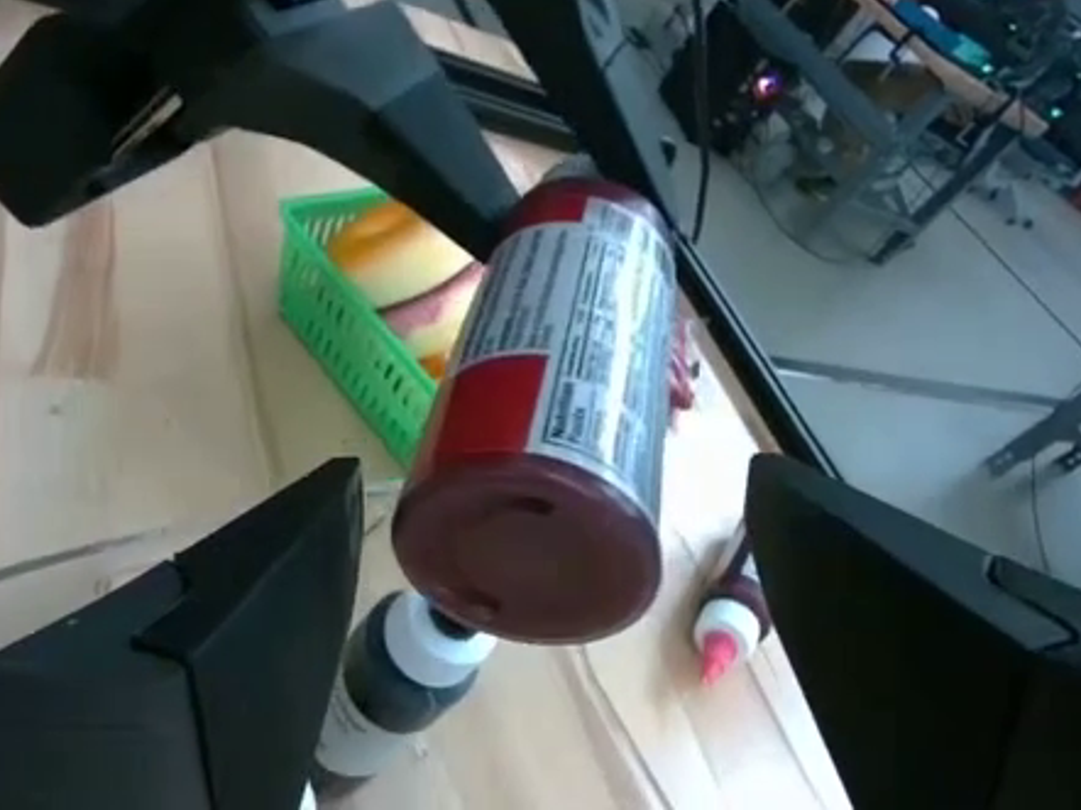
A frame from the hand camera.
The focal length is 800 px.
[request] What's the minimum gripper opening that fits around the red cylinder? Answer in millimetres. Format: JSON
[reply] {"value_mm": 32}
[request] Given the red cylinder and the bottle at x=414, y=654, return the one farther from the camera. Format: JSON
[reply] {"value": "bottle"}
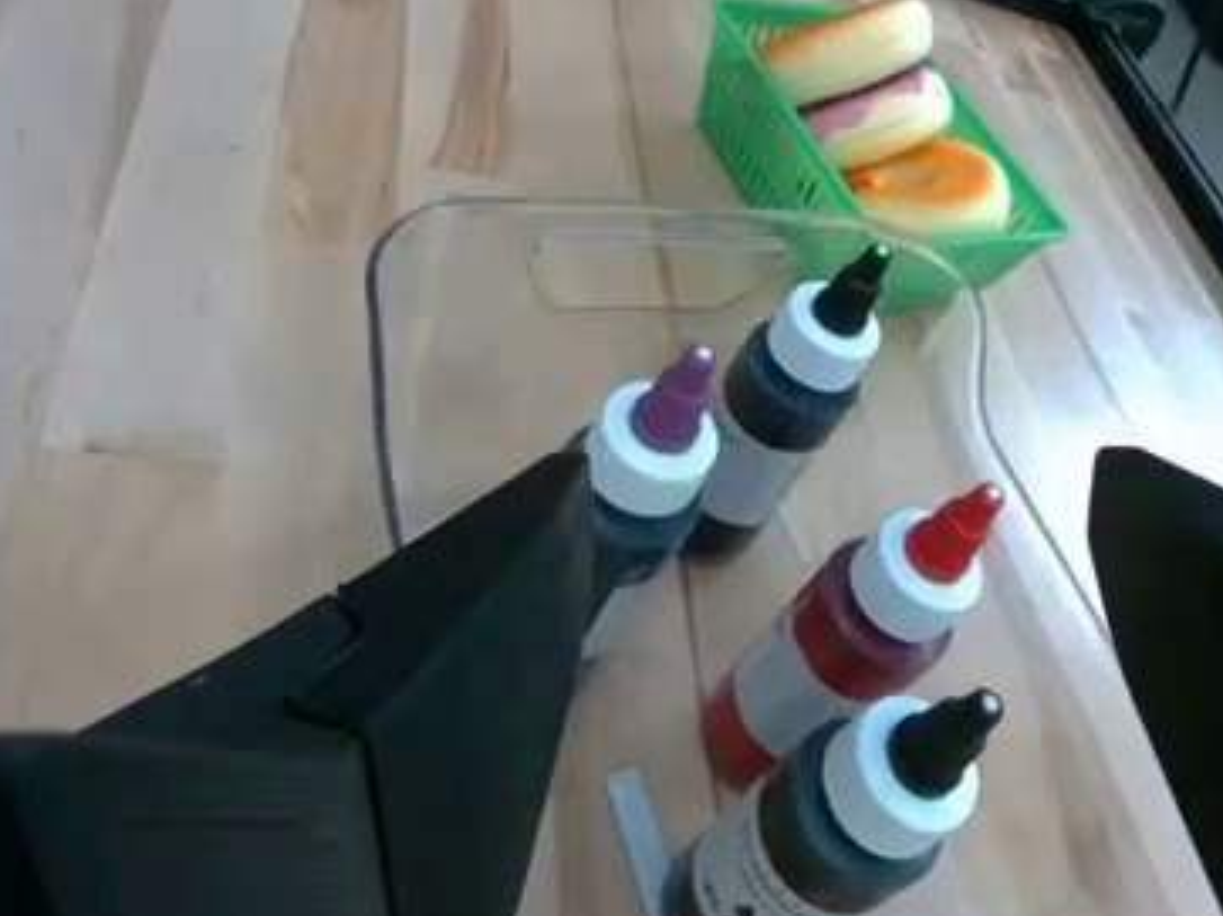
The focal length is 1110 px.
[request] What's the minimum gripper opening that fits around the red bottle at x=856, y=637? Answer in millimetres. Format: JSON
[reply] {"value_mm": 32}
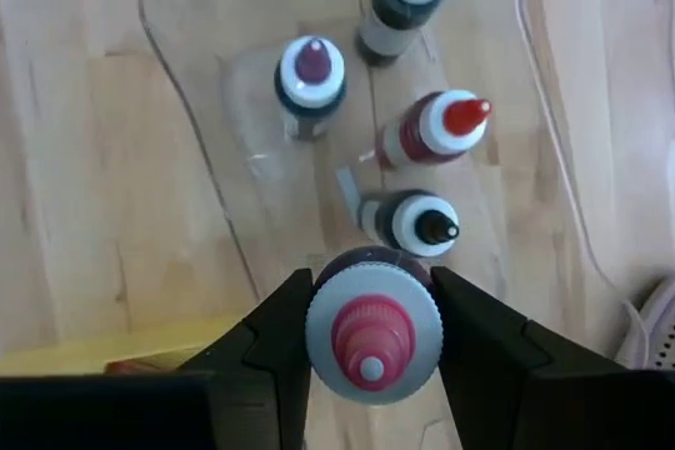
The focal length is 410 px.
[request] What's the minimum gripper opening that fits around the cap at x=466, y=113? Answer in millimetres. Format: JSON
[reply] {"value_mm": 18}
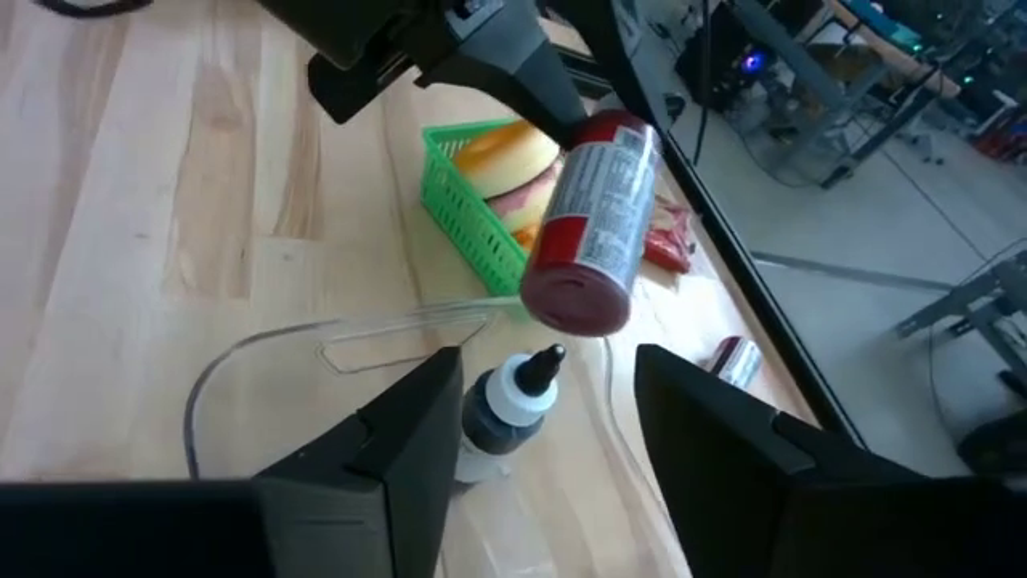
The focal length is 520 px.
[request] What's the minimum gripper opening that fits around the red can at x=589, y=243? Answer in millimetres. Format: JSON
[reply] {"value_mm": 31}
